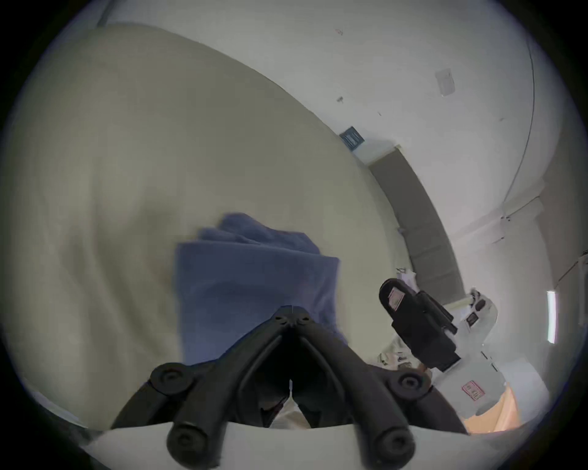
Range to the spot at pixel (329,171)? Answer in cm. 51.6 cm.
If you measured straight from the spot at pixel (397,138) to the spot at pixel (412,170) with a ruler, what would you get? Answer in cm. 32.4 cm.
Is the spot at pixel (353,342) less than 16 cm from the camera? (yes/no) No.
